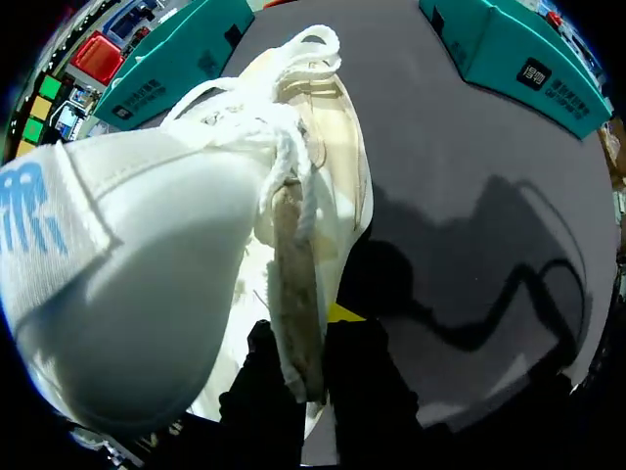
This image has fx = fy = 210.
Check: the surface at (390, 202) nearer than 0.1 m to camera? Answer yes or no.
no

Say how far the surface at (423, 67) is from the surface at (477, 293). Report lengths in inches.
11.6 in

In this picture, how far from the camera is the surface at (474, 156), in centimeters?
17.4 cm

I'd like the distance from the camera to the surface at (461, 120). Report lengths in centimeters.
18.1 cm

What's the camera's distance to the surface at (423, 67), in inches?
7.8 in

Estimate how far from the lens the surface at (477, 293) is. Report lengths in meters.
0.158 m

